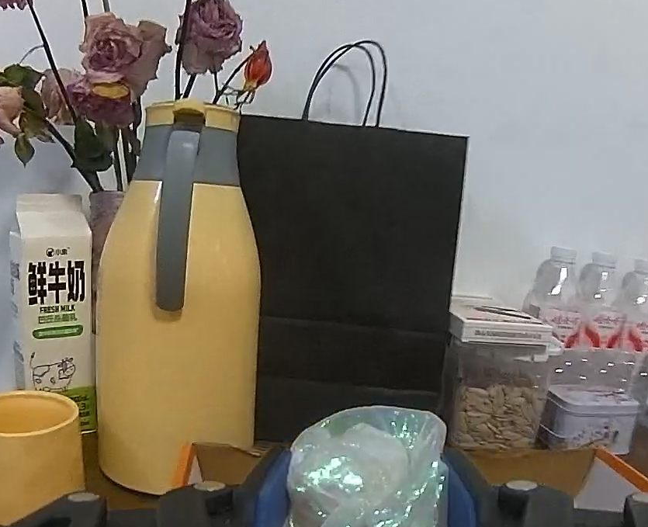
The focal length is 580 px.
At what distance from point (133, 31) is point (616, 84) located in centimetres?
59.0

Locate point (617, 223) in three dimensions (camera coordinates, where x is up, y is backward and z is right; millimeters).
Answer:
(60, -692, 382)

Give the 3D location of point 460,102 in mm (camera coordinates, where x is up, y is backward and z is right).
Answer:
(197, -670, 162)

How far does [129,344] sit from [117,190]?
0.189m

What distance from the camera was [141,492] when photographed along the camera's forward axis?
426mm

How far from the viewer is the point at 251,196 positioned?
22.52 inches

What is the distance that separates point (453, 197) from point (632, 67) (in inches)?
14.42

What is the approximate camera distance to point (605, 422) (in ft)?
1.880

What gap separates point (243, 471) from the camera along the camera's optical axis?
386 millimetres

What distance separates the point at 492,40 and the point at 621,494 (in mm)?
538

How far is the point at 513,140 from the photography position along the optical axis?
67.7 centimetres

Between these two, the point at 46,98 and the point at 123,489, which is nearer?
the point at 123,489

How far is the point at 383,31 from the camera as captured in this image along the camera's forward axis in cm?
65.7

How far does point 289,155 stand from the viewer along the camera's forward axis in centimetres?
56.9

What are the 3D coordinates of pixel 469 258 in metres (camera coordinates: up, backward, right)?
(0.008, -0.691, 0.176)

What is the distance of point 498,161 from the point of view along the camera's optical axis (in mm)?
679

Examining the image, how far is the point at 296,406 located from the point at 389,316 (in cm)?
13.1

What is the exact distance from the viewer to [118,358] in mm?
426

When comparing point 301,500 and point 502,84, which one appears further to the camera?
point 502,84

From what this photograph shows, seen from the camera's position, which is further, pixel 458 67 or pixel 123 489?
pixel 458 67

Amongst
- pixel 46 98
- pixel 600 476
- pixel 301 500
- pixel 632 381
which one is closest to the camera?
pixel 301 500

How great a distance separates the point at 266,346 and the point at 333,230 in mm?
133

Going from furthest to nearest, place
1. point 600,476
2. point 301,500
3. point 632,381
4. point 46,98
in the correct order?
point 632,381 → point 46,98 → point 600,476 → point 301,500
